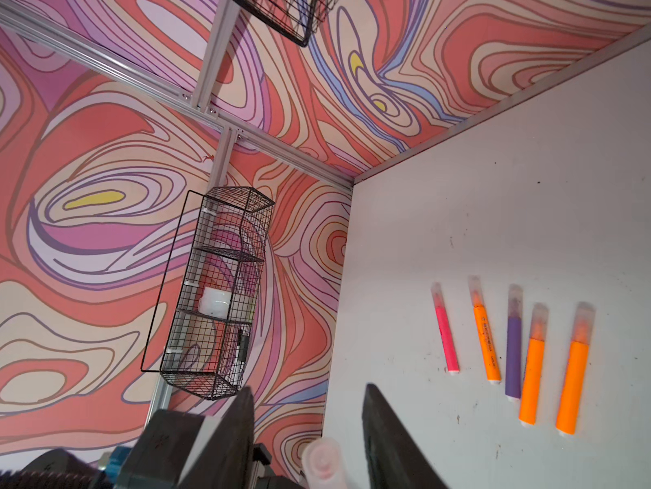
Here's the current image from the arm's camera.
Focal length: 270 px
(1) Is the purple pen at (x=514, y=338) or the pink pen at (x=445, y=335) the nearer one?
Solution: purple pen
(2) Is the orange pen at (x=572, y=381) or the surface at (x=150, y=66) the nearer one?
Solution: orange pen at (x=572, y=381)
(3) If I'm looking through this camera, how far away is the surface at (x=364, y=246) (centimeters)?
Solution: 70.9
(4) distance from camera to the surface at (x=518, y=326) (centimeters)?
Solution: 39.0
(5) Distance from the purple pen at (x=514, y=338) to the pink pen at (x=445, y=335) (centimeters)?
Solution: 9.7
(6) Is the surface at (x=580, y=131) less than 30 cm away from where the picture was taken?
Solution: no
